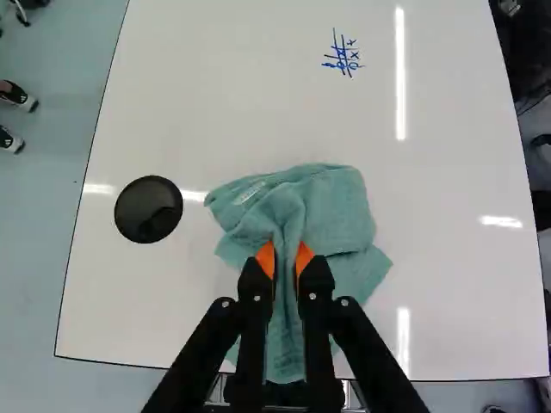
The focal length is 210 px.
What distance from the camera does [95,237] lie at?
265 mm

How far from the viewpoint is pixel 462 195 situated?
0.266 meters

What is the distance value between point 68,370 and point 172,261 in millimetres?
1217

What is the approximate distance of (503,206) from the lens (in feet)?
0.865

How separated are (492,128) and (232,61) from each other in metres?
0.386

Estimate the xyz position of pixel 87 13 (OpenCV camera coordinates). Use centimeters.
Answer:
(-120.5, -124.7, 117.6)

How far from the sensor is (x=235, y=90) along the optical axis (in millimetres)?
296

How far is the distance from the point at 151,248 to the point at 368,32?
1.453 feet

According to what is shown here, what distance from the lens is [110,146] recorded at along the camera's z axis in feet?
0.934

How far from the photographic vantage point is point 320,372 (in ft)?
0.289

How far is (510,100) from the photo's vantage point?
28.7 cm

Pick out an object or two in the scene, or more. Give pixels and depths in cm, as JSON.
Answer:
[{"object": "blue handwritten grid", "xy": [342, 58], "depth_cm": 30.2}, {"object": "green towel", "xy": [331, 212], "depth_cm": 21.0}, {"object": "white table", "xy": [465, 301], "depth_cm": 24.6}]

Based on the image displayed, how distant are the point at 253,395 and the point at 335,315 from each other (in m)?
0.057

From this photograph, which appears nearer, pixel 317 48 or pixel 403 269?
pixel 403 269

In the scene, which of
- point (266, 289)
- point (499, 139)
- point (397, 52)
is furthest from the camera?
point (397, 52)

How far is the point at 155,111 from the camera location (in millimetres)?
292

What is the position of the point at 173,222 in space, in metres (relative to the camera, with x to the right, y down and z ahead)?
(-0.142, 0.009, 0.266)

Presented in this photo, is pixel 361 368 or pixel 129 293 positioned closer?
pixel 361 368
